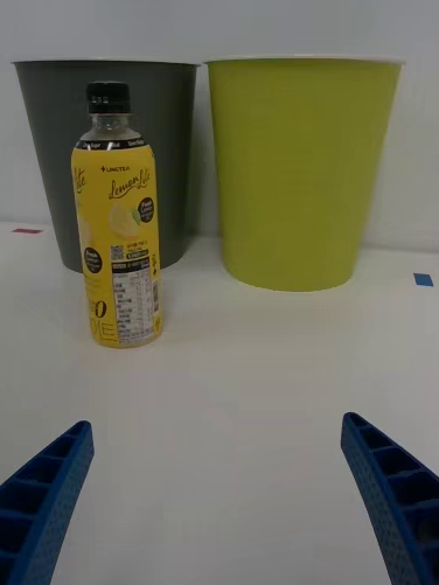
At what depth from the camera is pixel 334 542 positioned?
0.226 m

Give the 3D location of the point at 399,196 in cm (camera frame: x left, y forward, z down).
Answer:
(-23.8, 60.3, -12.6)

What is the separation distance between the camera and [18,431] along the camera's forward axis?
296mm

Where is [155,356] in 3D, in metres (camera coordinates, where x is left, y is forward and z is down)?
(0.053, 0.379, 0.053)

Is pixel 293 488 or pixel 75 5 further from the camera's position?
pixel 75 5

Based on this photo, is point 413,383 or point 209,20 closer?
point 413,383

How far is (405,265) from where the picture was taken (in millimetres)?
576

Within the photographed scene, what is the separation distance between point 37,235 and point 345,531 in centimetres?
59.2

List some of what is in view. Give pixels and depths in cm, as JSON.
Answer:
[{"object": "gray bin", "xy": [166, 157], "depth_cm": 49.5}, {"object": "bottle", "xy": [117, 232], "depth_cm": 34.4}, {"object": "green bin", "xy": [300, 168], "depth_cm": 44.0}]

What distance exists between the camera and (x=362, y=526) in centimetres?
23.4

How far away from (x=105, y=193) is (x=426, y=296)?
356 mm

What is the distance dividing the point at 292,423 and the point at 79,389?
156 mm

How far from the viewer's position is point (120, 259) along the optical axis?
13.90 inches

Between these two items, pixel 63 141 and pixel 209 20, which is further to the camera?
pixel 209 20

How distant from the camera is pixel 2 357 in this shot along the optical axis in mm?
376

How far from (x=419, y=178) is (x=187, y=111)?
1.011ft

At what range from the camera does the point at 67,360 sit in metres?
0.373

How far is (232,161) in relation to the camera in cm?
46.9
